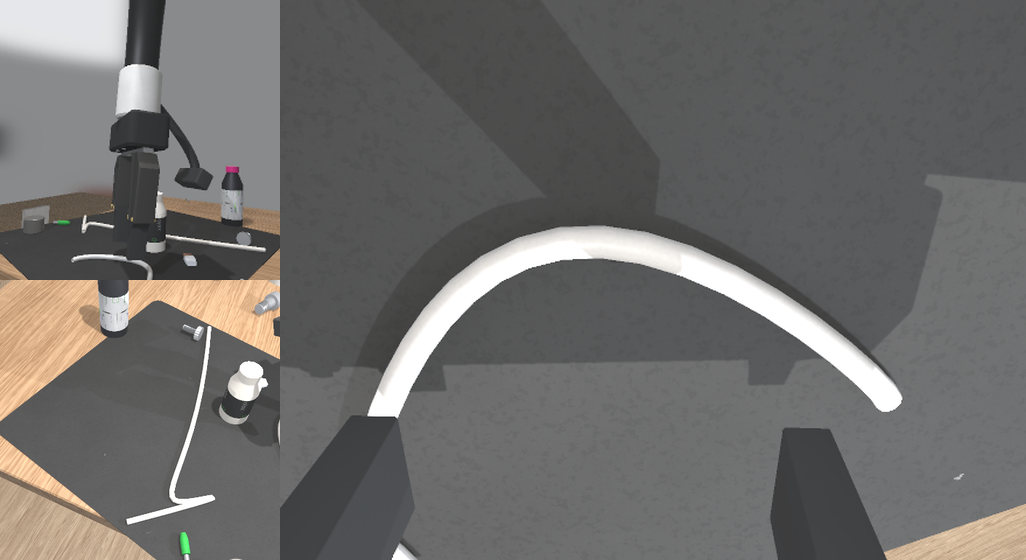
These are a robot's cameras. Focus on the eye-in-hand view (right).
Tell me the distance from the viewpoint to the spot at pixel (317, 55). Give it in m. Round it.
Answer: 0.10 m
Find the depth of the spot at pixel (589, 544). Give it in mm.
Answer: 170 mm
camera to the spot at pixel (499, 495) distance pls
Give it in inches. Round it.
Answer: 6 in
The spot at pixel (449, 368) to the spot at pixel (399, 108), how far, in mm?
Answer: 56 mm
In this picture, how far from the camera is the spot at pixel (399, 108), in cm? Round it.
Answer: 11 cm
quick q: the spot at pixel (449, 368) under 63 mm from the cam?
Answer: no
